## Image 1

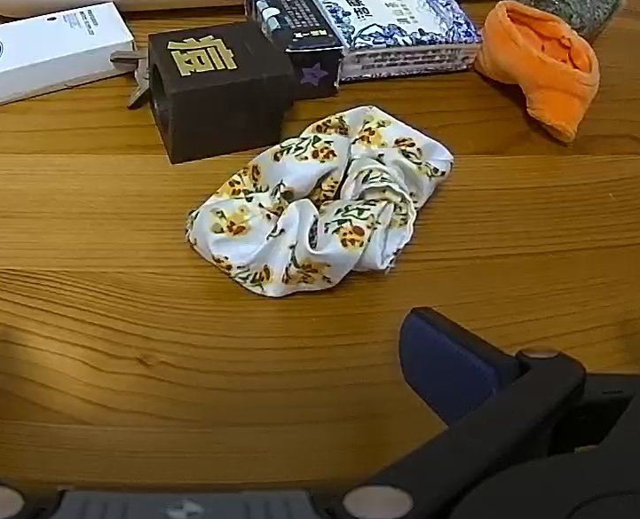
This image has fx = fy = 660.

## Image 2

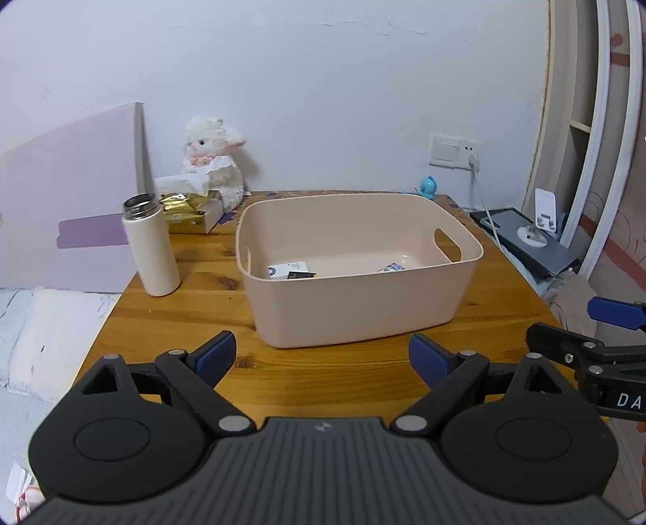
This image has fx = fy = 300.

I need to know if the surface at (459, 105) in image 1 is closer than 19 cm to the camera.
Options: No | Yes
No
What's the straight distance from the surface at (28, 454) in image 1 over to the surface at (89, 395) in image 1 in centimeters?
2.3 cm
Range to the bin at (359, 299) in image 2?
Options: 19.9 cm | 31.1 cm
31.1 cm
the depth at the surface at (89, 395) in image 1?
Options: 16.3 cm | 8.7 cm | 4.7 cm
16.3 cm
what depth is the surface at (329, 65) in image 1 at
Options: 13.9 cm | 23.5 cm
23.5 cm
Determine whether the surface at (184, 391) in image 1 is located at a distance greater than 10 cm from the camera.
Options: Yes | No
Yes
